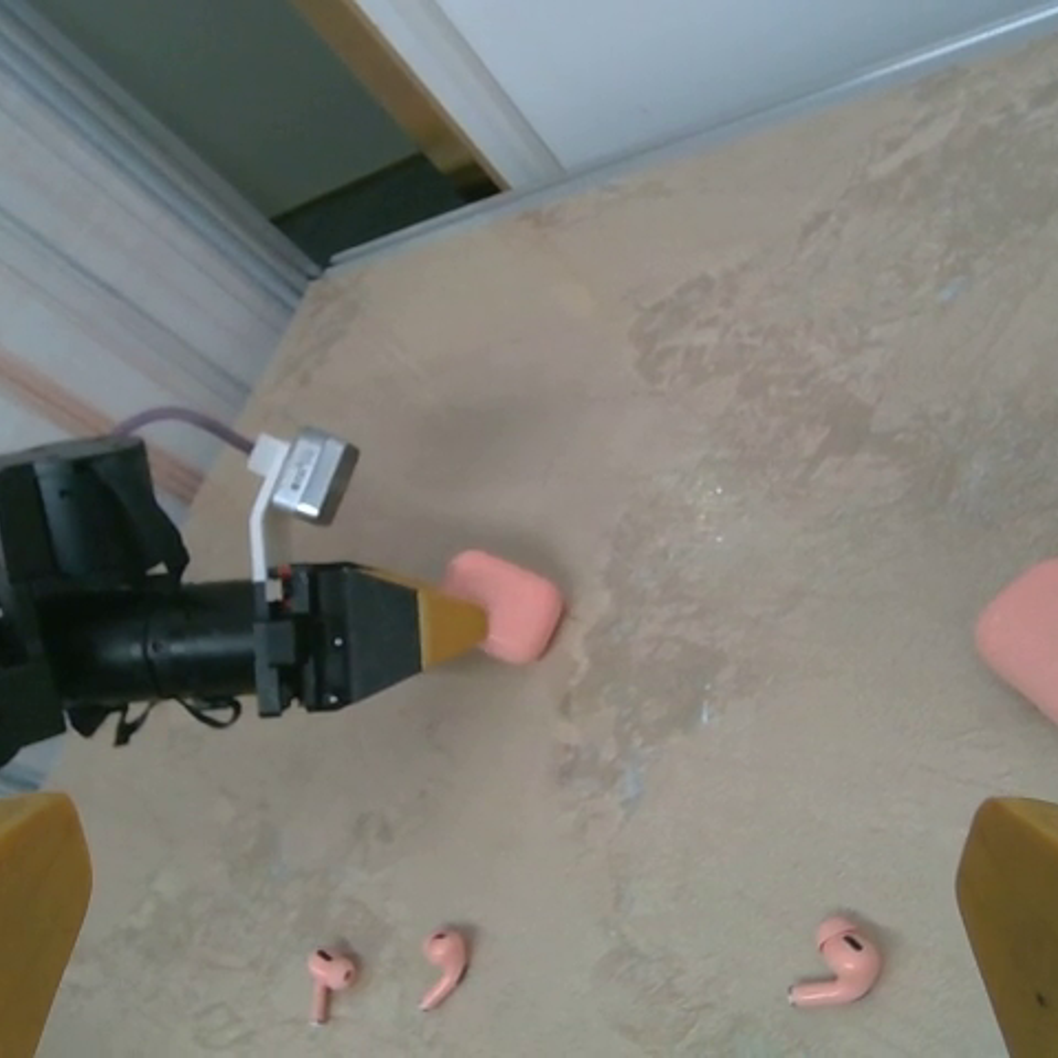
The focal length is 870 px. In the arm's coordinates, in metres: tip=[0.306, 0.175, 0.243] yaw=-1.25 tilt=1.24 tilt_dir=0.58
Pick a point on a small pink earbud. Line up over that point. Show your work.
Small pink earbud: at (444, 948)
Where the gripper would land: below the picture
Gap right in the picture: about -0.203 m
Gap up in the picture: about 0.059 m
Picture right, in the arm's axes = (cos(yaw), sin(yaw)) = (cos(-1.25), sin(-1.25)) = (0.315, -0.949)
Picture up, in the arm's axes = (-sin(yaw), cos(yaw)) = (0.949, 0.315)
Move = gap right * picture right + gap up * picture up = -0.203 * (0.315, -0.949) + 0.059 * (0.949, 0.315) = (-0.008, 0.211) m
New position = tip + move = (0.306, 0.175) + (-0.008, 0.211) = (0.298, 0.386) m
Length of the move = sqrt((-0.008)^2 + 0.211^2) = 0.211 m
Lined up before the move (within 0.02 m)? 0.211 >= 0.02, so no
